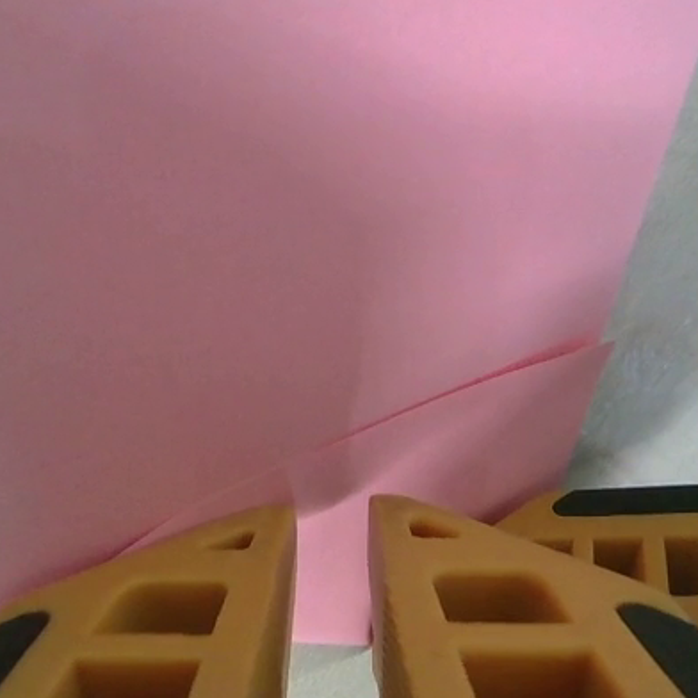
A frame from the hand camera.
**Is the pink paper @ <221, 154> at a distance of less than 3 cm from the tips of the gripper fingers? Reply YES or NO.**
NO.

